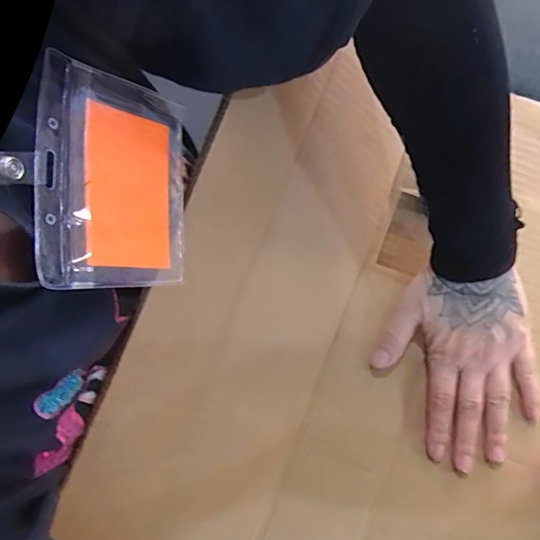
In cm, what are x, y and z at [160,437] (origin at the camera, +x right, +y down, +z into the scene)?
(-7.2, 11.1, 31.9)

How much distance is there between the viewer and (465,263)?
14.45 inches

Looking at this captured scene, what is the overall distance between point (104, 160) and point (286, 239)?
0.524 feet

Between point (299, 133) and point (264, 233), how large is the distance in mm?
79

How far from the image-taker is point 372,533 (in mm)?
400

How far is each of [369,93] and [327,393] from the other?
0.251 metres

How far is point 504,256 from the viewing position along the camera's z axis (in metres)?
0.355

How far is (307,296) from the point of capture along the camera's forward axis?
1.242 feet

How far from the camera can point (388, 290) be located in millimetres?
417

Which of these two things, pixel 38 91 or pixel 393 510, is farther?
pixel 393 510

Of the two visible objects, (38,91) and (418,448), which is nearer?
(38,91)

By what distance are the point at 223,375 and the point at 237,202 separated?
0.403ft

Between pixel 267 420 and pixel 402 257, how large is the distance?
0.189 meters

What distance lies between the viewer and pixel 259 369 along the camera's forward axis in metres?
0.363

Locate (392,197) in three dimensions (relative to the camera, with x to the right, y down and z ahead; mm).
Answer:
(109, -65, 432)

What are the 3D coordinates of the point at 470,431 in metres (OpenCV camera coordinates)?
(0.161, 0.130, 0.388)

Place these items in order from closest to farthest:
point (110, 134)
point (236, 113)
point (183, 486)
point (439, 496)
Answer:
point (110, 134) < point (236, 113) < point (183, 486) < point (439, 496)

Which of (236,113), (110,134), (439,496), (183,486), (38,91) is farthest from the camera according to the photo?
(439,496)

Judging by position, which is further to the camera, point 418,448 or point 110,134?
point 418,448

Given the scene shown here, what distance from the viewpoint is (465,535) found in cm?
39.4

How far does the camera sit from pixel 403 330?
39.7 cm

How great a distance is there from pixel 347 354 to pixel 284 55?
9.77 inches

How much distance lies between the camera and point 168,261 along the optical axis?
26.1 centimetres
